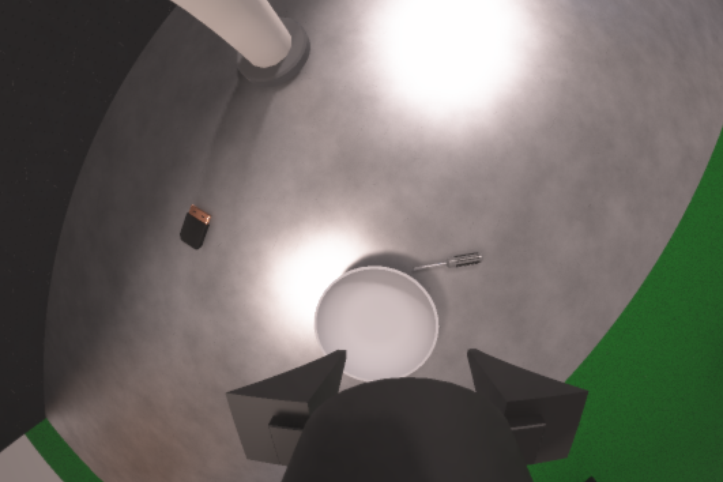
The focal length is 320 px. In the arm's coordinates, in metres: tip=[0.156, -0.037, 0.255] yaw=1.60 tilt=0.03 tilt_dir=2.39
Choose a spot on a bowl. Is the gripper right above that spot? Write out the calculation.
Bowl: at (377, 323)
Going straight down, the gripper lands at: (402, 278)
Gap right in the picture ≈ -0.028 m
Gap up in the picture ≈ -0.057 m
Picture right, in the arm's axes = (cos(yaw), sin(yaw)) = (cos(1.60), sin(1.60)) = (-0.029, 1.000)
Picture up, in the arm's axes = (-sin(yaw), cos(yaw)) = (-1.000, -0.029)
Move = gap right * picture right + gap up * picture up = -0.028 * (-0.029, 1.000) + (-0.057) * (-1.000, -0.029) = (0.058, -0.026) m
New position = tip + move = (0.156, -0.037) + (0.058, -0.026) = (0.214, -0.063) m
Length of the move = sqrt(0.058^2 + (-0.026)^2) = 0.064 m
Lined up (within 0.02 m)? 0.064 >= 0.02, so no
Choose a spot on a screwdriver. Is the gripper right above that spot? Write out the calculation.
Screwdriver: at (458, 260)
Going straight down, the gripper lands at: (402, 278)
Gap right in the picture ≈ 0.060 m
Gap up in the picture ≈ 0.015 m
Picture right, in the arm's axes = (cos(yaw), sin(yaw)) = (cos(1.60), sin(1.60)) = (-0.029, 1.000)
Picture up, in the arm's axes = (-sin(yaw), cos(yaw)) = (-1.000, -0.029)
Move = gap right * picture right + gap up * picture up = 0.060 * (-0.029, 1.000) + 0.015 * (-1.000, -0.029) = (-0.017, 0.060) m
New position = tip + move = (0.156, -0.037) + (-0.017, 0.060) = (0.139, 0.023) m
Length of the move = sqrt((-0.017)^2 + 0.060^2) = 0.062 m
Lined up (within 0.02 m)? 0.062 >= 0.02, so no
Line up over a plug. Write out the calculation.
Plug: at (195, 228)
Going straight down, the gripper lands at: (402, 278)
Gap right in the picture ≈ -0.251 m
Gap up in the picture ≈ 0.060 m
Picture right, in the arm's axes = (cos(yaw), sin(yaw)) = (cos(1.60), sin(1.60)) = (-0.029, 1.000)
Picture up, in the arm's axes = (-sin(yaw), cos(yaw)) = (-1.000, -0.029)
Move = gap right * picture right + gap up * picture up = -0.251 * (-0.029, 1.000) + 0.060 * (-1.000, -0.029) = (-0.053, -0.253) m
New position = tip + move = (0.156, -0.037) + (-0.053, -0.253) = (0.103, -0.290) m
Length of the move = sqrt((-0.053)^2 + (-0.253)^2) = 0.258 m
Lined up before the move (within 0.02 m)? 0.258 >= 0.02, so no
